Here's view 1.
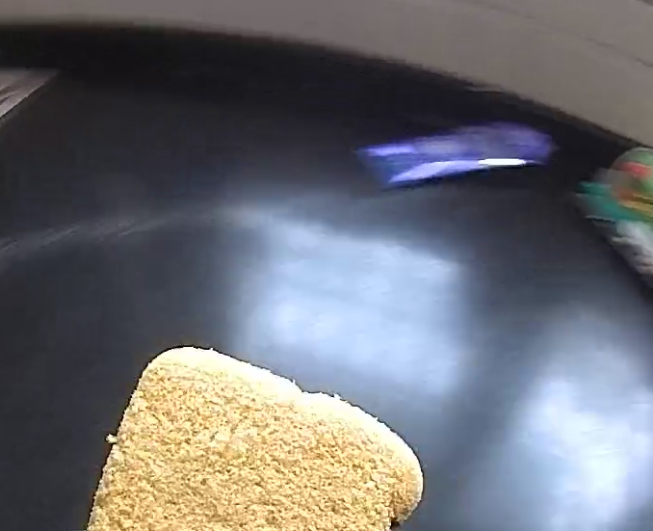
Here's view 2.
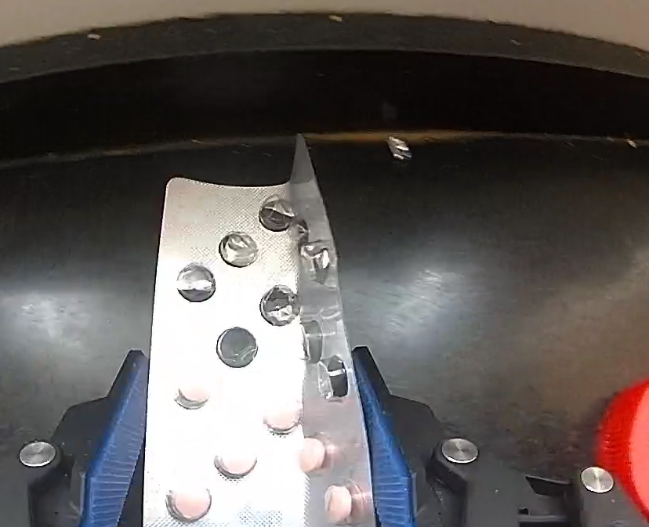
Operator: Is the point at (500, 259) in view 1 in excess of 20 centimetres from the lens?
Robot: Yes
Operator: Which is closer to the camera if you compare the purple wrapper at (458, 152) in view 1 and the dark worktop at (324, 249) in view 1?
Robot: The dark worktop
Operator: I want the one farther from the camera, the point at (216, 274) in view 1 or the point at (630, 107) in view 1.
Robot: The point at (630, 107) in view 1
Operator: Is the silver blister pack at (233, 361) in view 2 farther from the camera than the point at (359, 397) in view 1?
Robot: No
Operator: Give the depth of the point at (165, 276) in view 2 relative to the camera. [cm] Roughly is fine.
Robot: 13 centimetres
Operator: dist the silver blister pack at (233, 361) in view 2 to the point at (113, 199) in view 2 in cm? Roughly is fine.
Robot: 7 centimetres
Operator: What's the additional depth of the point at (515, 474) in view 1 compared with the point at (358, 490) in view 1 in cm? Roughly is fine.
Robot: 17 centimetres
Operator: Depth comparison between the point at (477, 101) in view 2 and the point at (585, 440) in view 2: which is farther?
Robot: The point at (477, 101) in view 2
